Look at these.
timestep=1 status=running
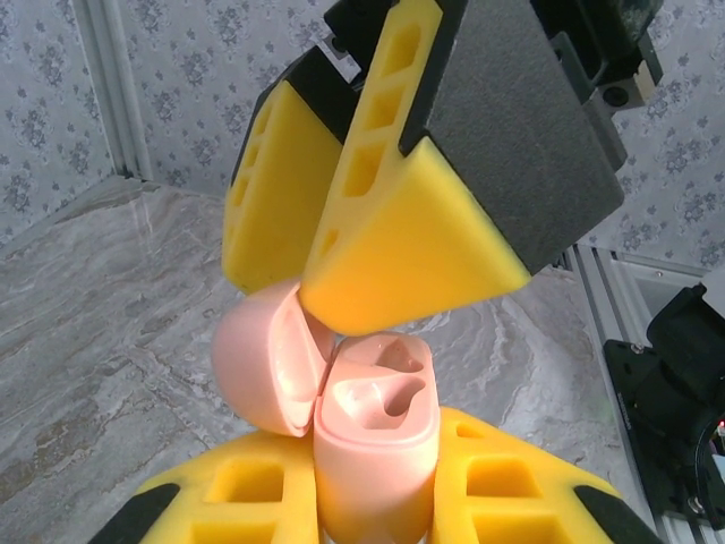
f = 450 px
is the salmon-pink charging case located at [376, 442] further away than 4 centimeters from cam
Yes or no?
Yes
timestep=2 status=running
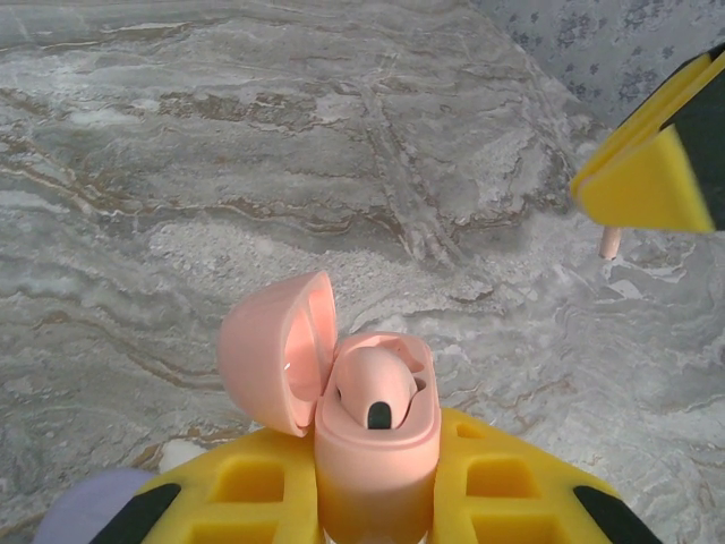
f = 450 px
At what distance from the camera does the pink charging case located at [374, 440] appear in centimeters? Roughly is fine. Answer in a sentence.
That's 6 centimeters.
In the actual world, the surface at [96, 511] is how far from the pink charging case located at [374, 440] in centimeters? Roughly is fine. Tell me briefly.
Roughly 17 centimeters in a straight line.
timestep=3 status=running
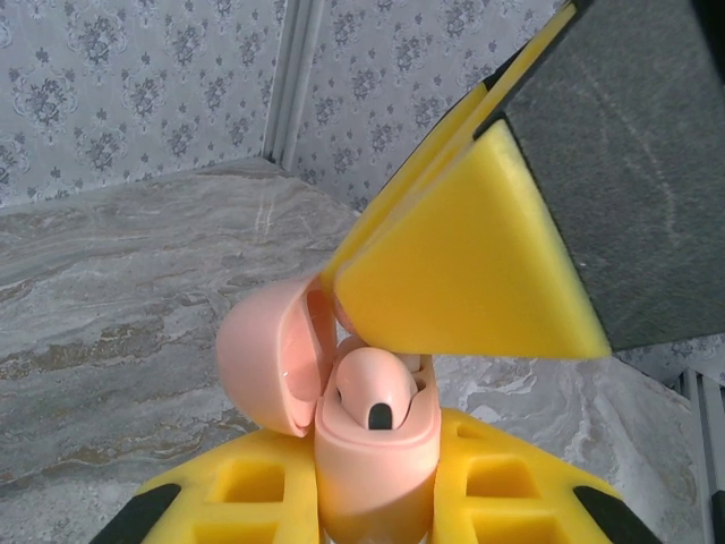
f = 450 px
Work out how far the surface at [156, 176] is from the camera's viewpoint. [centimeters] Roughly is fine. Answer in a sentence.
The camera is 63 centimeters from the surface at [156, 176].
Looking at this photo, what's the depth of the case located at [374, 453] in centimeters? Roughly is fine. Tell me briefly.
Roughly 6 centimeters.
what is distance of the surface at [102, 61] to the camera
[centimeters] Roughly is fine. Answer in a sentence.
I'd estimate 50 centimeters.
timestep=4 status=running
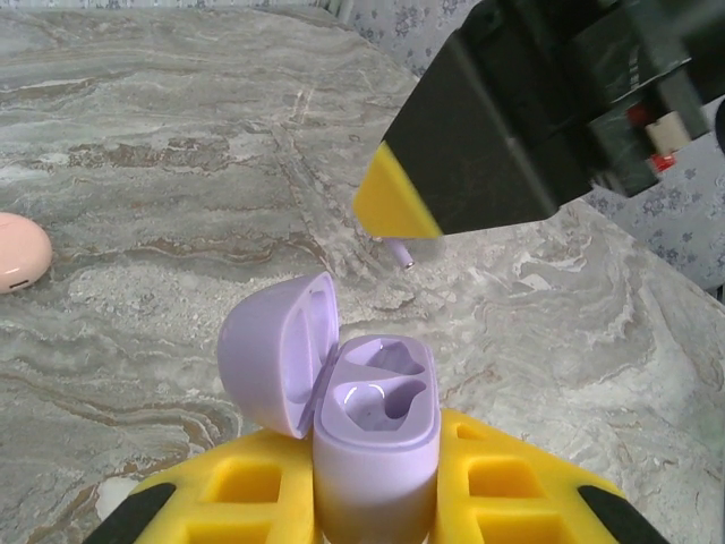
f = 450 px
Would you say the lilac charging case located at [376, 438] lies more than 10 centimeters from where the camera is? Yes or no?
No
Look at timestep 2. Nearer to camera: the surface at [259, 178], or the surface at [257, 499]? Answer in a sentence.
The surface at [257, 499] is the nearer one.
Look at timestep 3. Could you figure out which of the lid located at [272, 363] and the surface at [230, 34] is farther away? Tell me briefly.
The surface at [230, 34], by depth.
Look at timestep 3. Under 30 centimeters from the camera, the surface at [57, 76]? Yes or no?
No
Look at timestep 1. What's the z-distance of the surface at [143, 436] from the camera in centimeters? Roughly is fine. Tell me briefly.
About 37 centimeters from the camera.
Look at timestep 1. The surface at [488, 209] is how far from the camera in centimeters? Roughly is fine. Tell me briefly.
About 6 centimeters.
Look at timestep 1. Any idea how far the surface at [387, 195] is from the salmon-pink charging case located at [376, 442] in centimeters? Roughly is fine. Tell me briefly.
Close to 3 centimeters.
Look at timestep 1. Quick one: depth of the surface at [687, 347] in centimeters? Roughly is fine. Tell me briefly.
34 centimeters from the camera.
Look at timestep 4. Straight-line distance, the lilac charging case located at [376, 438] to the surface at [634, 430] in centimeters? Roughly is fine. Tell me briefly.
roughly 37 centimeters
